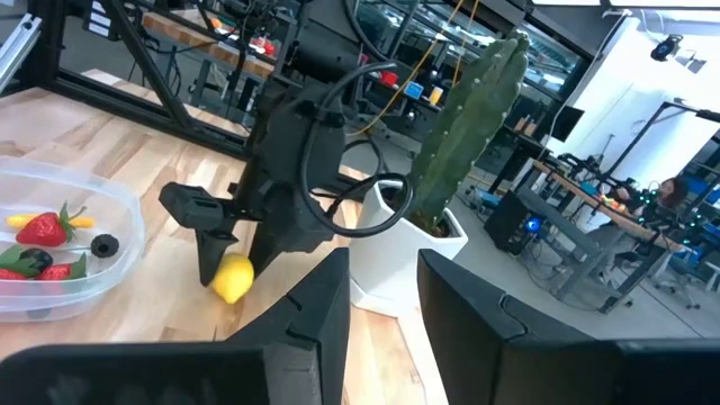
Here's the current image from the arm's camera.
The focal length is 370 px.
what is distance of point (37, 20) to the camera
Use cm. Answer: 54.0
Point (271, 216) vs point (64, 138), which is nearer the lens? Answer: point (271, 216)
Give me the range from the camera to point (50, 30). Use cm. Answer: 55.6
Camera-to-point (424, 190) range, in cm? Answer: 45.2
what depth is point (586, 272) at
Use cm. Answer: 313.4
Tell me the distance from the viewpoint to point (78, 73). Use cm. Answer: 65.0
